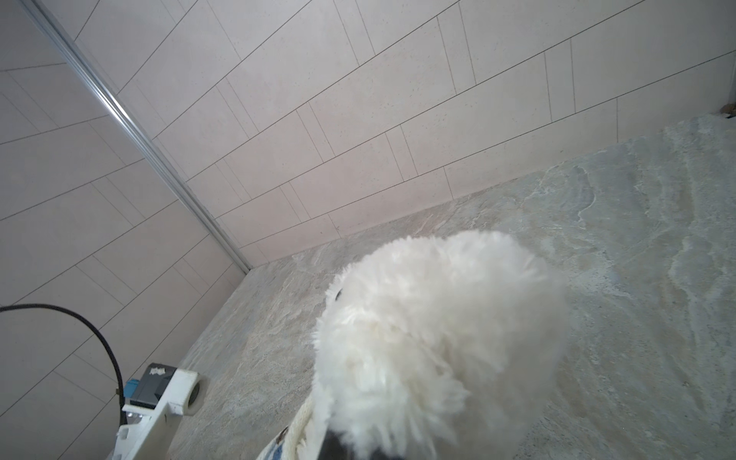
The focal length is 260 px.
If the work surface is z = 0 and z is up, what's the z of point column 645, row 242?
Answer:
0.0 inches
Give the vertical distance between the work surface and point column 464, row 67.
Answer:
9.0 inches
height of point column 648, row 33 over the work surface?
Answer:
5.7 inches
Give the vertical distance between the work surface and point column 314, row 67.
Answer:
14.4 inches
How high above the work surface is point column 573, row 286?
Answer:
0.0 inches
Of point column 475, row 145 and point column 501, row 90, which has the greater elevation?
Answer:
Point column 501, row 90
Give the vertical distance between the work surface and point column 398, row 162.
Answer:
4.6 inches
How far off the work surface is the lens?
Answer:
11.8 inches
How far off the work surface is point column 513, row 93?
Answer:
5.8 inches
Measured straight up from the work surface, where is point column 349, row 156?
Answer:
7.0 inches
